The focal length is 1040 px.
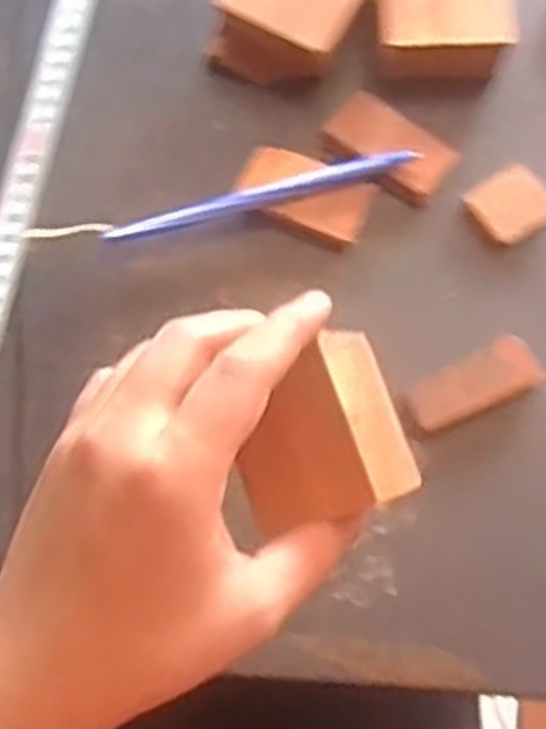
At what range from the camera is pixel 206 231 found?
0.46 metres

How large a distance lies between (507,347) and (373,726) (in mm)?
225

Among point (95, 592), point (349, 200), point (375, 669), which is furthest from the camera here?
point (349, 200)

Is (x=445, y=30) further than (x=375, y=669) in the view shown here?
Yes

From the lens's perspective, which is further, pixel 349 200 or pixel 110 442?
pixel 349 200

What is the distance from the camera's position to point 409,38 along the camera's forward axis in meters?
0.46

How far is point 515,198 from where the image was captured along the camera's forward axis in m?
0.45

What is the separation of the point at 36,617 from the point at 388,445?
128mm

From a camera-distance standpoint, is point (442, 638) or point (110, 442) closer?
point (110, 442)

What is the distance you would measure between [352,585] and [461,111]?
0.22 m

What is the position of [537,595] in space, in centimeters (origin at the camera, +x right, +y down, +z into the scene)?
(10.3, 9.1, 41.3)

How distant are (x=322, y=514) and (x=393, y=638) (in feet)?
0.27

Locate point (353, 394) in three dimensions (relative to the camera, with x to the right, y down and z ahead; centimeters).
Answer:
(2.7, 1.0, 34.7)

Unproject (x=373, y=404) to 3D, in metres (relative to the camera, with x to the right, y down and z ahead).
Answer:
(0.034, 0.014, 0.355)

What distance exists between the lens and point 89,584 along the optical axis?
301 mm

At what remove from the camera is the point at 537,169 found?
18.59 inches

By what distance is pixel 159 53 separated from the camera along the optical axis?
0.49 meters

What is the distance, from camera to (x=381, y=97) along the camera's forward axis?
478 millimetres

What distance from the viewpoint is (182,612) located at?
309 mm

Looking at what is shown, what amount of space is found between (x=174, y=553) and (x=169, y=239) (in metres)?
0.19

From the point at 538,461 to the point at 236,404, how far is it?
0.563 ft

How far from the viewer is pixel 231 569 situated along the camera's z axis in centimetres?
32.6

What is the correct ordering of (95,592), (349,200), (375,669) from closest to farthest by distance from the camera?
(95,592) → (375,669) → (349,200)
